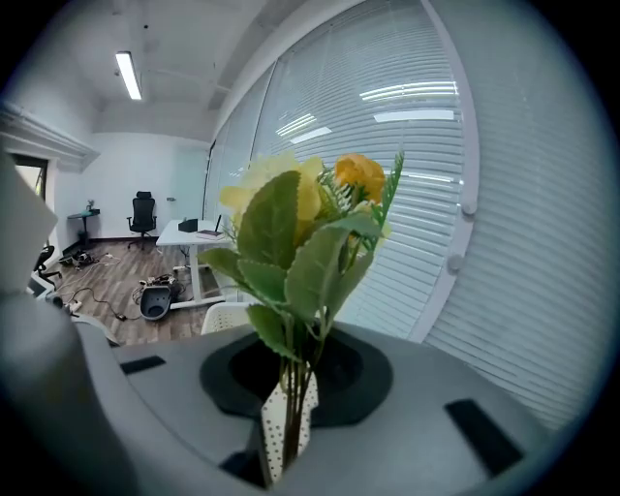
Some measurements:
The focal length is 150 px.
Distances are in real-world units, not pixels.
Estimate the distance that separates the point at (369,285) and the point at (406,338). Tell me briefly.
~16.9 cm
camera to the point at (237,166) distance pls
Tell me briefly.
Roughly 107.0 cm.
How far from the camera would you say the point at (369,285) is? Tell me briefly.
Somewhere near 37.3 cm.
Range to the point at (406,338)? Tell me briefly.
I'd estimate 28.7 cm.
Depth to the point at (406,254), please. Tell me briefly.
30.4 cm or so.
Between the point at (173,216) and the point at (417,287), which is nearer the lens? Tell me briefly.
It looks like the point at (417,287) is nearer.
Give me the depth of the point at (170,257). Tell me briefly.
I'd estimate 188.6 cm.
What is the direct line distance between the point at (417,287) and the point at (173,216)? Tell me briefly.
My estimate is 338.9 cm.
